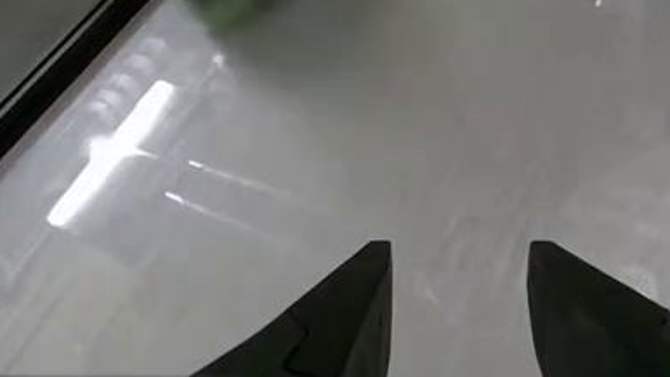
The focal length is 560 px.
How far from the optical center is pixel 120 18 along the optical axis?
0.471 m

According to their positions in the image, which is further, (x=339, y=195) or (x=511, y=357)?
(x=339, y=195)

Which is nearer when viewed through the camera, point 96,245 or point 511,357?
point 511,357

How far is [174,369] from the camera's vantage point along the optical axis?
0.289m

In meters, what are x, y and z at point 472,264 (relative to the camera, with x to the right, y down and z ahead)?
(0.066, 0.036, 0.263)

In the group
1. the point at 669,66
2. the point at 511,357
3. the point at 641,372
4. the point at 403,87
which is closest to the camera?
the point at 641,372

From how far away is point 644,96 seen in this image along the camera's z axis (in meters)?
0.277

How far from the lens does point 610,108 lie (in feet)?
0.922

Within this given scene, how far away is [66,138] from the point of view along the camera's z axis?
0.415 metres

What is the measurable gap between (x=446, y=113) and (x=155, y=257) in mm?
182

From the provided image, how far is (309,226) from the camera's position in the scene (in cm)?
30.6

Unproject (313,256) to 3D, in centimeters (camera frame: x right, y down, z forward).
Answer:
(-1.0, 3.5, 29.6)

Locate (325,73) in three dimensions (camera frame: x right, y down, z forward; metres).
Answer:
(-0.005, -0.074, 0.366)

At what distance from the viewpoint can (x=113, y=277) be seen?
333 millimetres

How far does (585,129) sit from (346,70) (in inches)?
6.11

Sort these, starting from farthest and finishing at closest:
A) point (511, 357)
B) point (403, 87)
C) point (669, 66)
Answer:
point (403, 87)
point (669, 66)
point (511, 357)

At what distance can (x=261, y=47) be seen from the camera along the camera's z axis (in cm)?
40.1

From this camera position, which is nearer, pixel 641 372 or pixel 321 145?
pixel 641 372

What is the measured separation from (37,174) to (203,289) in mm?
172

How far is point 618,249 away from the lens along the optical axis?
241 mm

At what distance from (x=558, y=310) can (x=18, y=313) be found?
337 mm

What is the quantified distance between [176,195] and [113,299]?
0.220ft

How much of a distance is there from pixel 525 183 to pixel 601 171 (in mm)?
38
